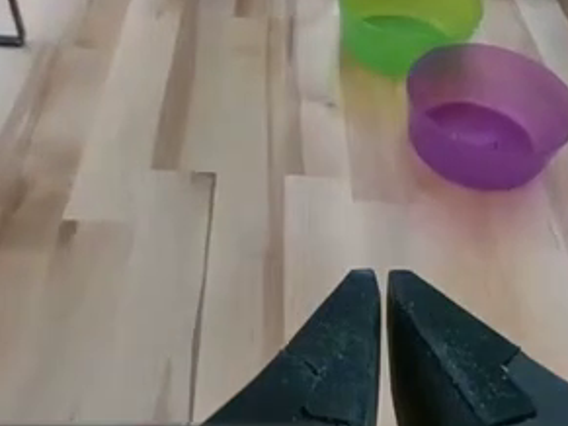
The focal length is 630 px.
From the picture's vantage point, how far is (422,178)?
1.385ft

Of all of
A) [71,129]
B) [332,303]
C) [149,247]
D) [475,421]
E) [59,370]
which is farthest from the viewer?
[71,129]

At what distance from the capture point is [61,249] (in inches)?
14.58

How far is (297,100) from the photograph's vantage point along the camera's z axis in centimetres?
46.8

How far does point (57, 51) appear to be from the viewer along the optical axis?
0.49m

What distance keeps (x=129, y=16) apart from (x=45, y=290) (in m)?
0.27

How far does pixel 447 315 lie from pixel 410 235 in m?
0.31

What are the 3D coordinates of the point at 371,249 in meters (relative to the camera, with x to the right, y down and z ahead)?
(0.053, 0.022, 0.381)

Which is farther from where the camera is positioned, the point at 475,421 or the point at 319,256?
the point at 319,256

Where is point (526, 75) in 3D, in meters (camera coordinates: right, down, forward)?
(0.178, -0.101, 0.449)

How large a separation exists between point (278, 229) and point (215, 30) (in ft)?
0.71

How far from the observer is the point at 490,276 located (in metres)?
0.37

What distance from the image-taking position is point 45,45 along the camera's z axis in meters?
0.49

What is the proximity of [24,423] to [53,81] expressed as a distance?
256 mm

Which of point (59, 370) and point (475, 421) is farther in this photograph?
point (59, 370)

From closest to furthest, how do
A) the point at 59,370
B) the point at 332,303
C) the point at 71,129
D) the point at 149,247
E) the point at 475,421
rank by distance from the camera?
the point at 475,421, the point at 332,303, the point at 59,370, the point at 149,247, the point at 71,129

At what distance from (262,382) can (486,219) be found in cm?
36.0

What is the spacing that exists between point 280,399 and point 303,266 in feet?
1.01

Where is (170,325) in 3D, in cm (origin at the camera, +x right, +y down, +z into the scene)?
(-5.9, 5.9, 34.2)

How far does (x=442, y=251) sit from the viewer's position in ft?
1.25

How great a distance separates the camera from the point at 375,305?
89 mm

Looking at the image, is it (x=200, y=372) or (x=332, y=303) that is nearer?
(x=332, y=303)

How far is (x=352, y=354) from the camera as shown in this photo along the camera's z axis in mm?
73
